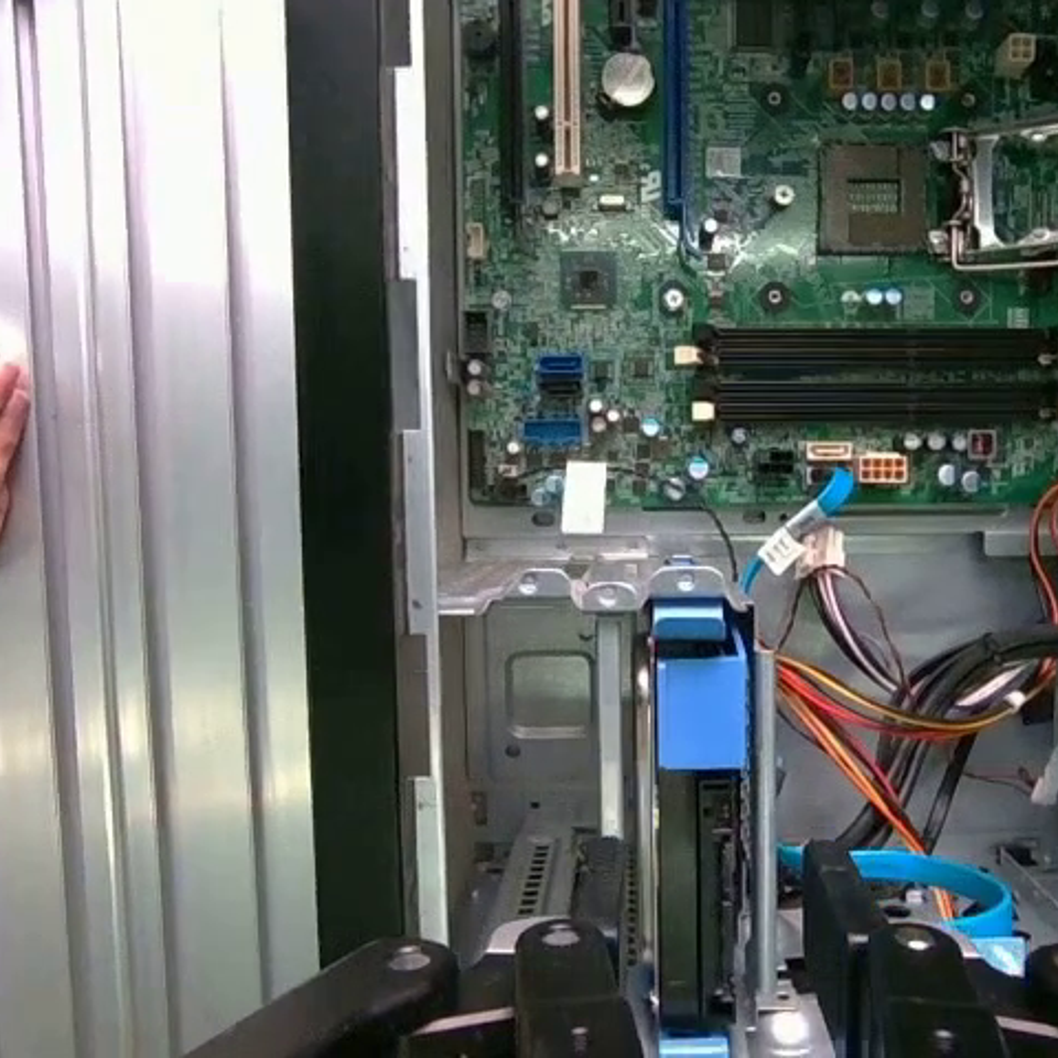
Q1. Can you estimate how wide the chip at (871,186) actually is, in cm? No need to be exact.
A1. 4 centimetres

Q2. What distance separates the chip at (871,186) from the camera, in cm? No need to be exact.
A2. 34 centimetres

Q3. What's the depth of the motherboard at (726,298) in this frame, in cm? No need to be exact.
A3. 34 centimetres

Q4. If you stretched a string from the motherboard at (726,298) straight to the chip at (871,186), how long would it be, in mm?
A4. 71 millimetres

